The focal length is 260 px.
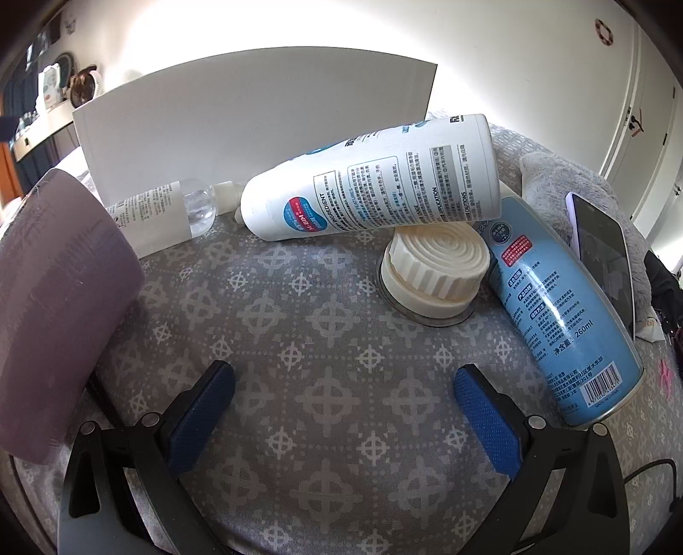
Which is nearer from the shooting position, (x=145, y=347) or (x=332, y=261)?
(x=145, y=347)

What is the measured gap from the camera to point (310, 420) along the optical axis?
10.3cm

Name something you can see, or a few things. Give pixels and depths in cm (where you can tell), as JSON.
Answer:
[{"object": "cream ribbed lid", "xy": [436, 269], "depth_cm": 11.2}, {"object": "grey cushion", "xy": [551, 179]}, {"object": "blue can", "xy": [559, 316], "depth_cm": 9.9}, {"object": "mug", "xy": [64, 308]}, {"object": "white bottle", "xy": [376, 184], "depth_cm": 10.4}, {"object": "clear bottle", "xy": [158, 214]}]

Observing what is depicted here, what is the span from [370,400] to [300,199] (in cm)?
10.4

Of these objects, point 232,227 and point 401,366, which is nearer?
point 401,366

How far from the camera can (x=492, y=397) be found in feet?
0.26

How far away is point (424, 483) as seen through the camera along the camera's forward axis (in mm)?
85

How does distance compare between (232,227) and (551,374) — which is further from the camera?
(232,227)

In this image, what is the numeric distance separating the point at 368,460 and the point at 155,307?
0.472 ft

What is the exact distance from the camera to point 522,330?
0.13m

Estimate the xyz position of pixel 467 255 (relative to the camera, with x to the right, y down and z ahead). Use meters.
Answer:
(0.062, -0.014, 0.119)

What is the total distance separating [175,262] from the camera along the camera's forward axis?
0.15 metres

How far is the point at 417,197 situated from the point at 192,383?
0.13m

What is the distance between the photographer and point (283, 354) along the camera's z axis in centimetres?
12.3

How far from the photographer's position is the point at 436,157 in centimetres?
8.6

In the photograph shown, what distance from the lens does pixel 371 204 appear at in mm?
111

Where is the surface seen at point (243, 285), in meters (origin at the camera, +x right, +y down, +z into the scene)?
(-0.057, 0.001, 0.147)

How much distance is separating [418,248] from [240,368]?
10.3cm
